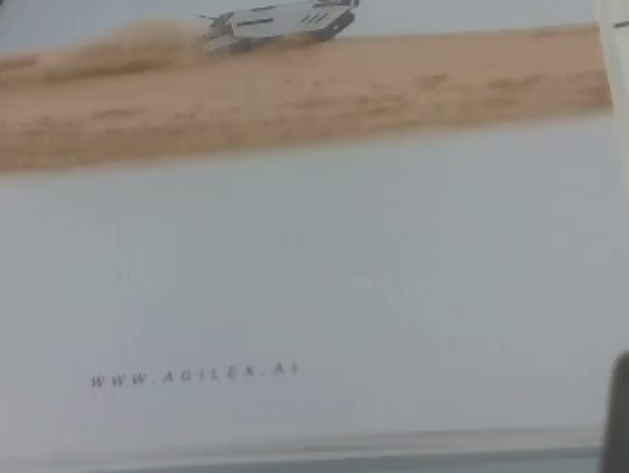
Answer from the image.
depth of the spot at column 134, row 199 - 342 mm
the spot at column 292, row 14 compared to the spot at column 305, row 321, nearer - The spot at column 305, row 321
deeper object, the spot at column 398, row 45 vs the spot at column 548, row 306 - The spot at column 398, row 45
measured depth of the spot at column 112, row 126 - 363 mm
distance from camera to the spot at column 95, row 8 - 417 mm
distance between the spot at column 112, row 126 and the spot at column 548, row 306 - 154 mm
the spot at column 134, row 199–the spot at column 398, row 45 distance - 95 mm
